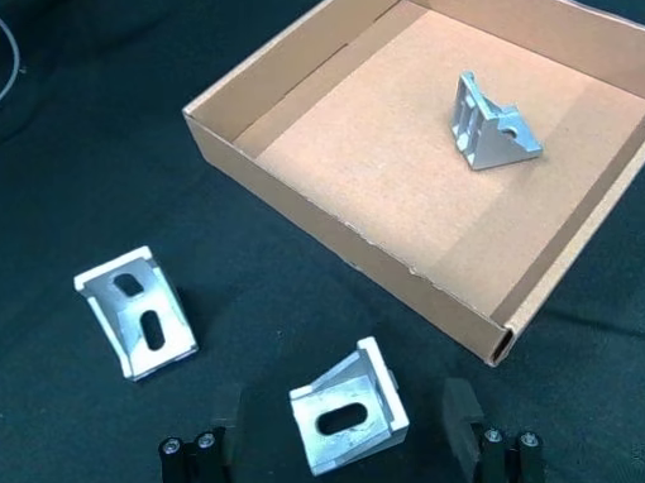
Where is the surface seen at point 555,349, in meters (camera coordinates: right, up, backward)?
(0.104, -0.048, -0.226)

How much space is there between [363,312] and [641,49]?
0.721ft

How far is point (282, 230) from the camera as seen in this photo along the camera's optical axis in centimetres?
26.9

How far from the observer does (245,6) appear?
0.376 metres

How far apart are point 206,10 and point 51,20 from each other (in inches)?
5.09

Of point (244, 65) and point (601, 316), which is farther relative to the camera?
point (244, 65)

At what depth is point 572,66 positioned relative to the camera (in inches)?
12.38

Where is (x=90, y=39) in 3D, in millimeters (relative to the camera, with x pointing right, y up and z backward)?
(-179, 155, -370)

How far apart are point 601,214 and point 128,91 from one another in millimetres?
296

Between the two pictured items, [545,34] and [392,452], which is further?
[545,34]

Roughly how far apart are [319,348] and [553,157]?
16.9 cm

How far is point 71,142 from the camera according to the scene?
0.316 metres

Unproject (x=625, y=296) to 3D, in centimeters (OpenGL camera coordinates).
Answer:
(14.1, -2.6, -23.6)

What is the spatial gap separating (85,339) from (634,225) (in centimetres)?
28.1

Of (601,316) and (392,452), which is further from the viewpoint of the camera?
(601,316)

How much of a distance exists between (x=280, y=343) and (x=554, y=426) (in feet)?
0.401

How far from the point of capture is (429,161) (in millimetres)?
283

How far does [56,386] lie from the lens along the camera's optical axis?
235mm

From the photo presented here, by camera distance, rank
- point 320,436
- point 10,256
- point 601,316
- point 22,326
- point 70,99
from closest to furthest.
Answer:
point 320,436, point 601,316, point 22,326, point 10,256, point 70,99

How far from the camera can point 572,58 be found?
1.022 ft

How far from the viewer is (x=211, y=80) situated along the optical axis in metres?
0.336

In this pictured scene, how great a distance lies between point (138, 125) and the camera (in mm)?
319

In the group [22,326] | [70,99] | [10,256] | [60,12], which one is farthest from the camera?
[60,12]
